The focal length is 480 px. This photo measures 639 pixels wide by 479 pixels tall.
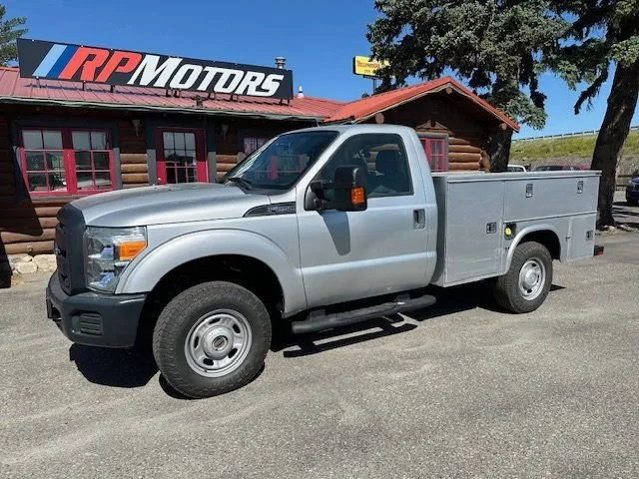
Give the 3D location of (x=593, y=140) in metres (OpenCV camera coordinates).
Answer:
(32.39, -11.74, 57.09)

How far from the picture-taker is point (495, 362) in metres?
4.22

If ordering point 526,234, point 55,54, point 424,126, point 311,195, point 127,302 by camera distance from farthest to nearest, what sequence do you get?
1. point 424,126
2. point 55,54
3. point 526,234
4. point 311,195
5. point 127,302

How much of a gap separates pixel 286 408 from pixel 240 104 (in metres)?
8.93

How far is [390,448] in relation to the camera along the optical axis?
117 inches

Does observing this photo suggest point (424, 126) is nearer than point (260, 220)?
No

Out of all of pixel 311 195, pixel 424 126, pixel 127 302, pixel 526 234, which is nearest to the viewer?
pixel 127 302

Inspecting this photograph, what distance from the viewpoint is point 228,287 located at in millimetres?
3678

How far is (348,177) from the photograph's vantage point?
3.68m

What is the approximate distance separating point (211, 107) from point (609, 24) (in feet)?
34.8

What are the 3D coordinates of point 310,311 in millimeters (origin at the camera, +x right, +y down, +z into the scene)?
(-82, 624, 4164)

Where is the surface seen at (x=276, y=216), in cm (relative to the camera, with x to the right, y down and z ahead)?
(-34, -19, 381)

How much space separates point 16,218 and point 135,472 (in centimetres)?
790

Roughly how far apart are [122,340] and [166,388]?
27.8 inches

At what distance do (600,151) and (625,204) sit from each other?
10.8 meters

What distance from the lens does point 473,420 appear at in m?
3.26

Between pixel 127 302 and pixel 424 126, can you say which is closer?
pixel 127 302

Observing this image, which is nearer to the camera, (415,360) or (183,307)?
(183,307)

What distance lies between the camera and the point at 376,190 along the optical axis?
14.2 feet

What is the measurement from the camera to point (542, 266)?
18.4ft

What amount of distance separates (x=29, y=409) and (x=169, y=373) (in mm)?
1079

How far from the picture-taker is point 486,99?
55.5ft

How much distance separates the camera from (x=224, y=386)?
3693mm
